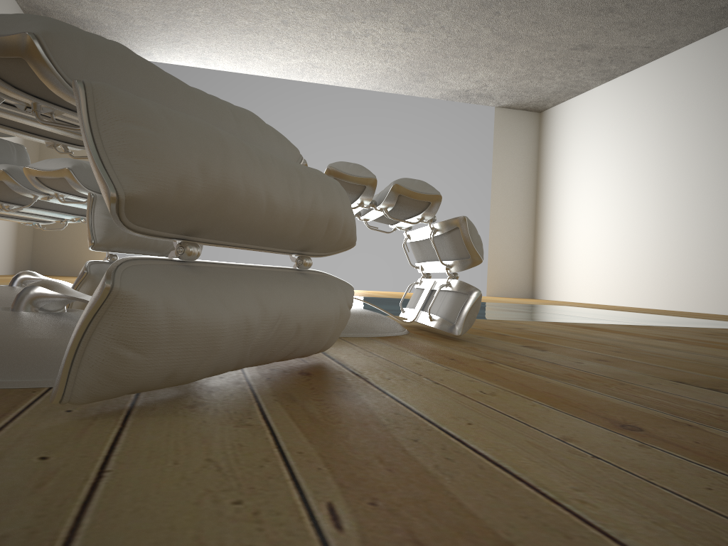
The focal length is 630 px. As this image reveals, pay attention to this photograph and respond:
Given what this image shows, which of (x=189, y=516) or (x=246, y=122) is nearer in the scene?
(x=189, y=516)

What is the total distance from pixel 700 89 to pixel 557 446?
238 inches

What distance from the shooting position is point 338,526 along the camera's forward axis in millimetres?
346

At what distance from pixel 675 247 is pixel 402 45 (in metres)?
3.21

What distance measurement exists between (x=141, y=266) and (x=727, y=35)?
610cm

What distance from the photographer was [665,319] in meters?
3.53

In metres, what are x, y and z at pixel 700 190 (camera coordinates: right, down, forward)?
(2.97, -0.56, 5.56)

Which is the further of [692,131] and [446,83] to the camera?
[446,83]

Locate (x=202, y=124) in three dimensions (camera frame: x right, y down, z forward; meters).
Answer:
(-0.17, -0.13, 0.65)

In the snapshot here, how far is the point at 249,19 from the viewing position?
227 inches

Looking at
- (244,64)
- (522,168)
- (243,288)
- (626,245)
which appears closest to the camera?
(243,288)

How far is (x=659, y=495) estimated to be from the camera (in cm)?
43

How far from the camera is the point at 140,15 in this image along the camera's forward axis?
5793mm

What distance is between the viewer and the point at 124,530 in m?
0.33

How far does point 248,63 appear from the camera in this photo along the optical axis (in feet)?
22.9

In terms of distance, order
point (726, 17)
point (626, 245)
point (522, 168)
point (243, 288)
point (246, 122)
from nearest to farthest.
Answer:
1. point (243, 288)
2. point (246, 122)
3. point (726, 17)
4. point (626, 245)
5. point (522, 168)

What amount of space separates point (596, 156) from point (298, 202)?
271 inches

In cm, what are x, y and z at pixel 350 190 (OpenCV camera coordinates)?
(-3, -15, 150)

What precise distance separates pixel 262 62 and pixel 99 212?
587 cm

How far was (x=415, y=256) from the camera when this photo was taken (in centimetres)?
196

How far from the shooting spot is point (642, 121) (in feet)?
20.8

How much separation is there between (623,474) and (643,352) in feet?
3.64
